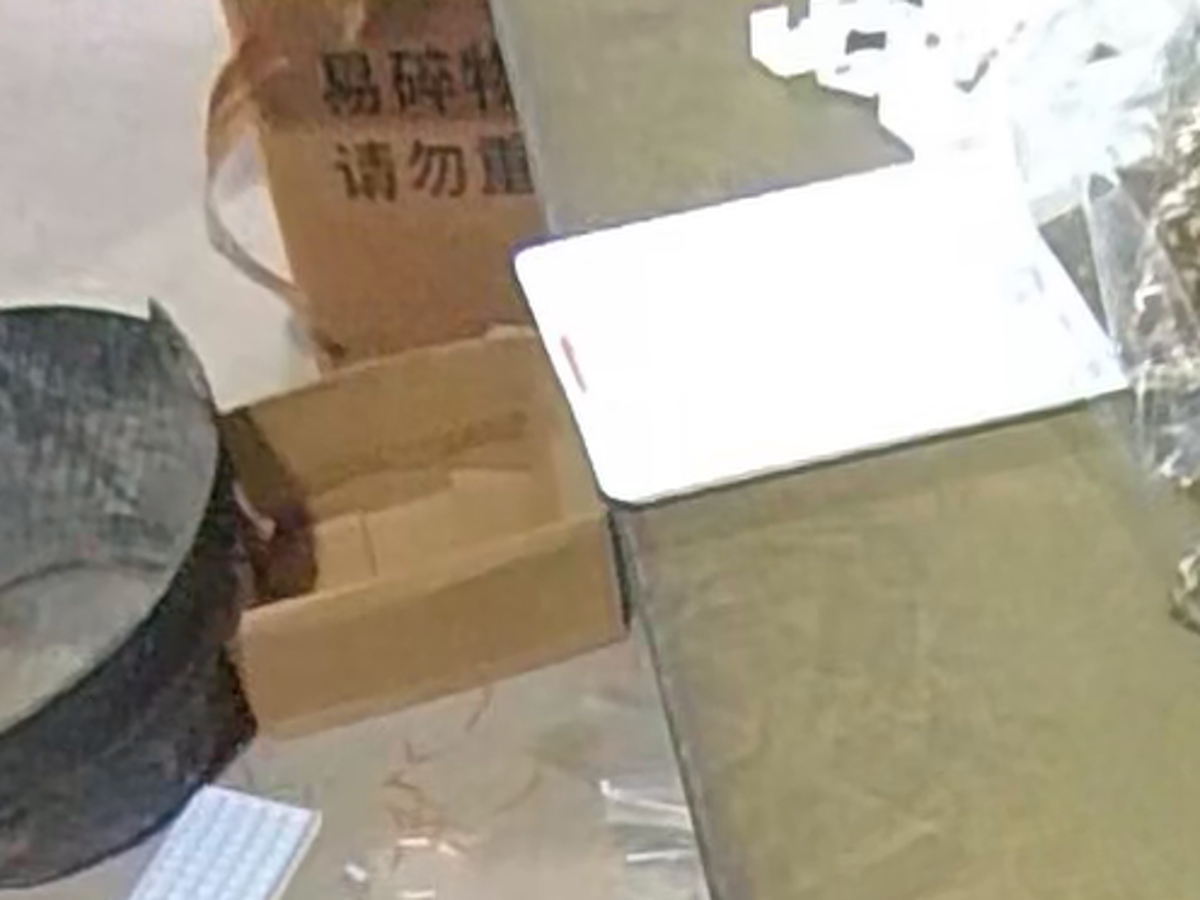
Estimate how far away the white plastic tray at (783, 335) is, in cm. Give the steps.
Edge pixels: (556, 381), (1064, 265)
Physical size: about 12.8 cm
Size in pixels = sqrt((1064 - 556)^2 + (381 - 265)^2) = 521 px
Focal length: about 1660 px
Depth = focal length * physical size / size in pixels = 1660 * 12.8 / 521 = 40.8 cm
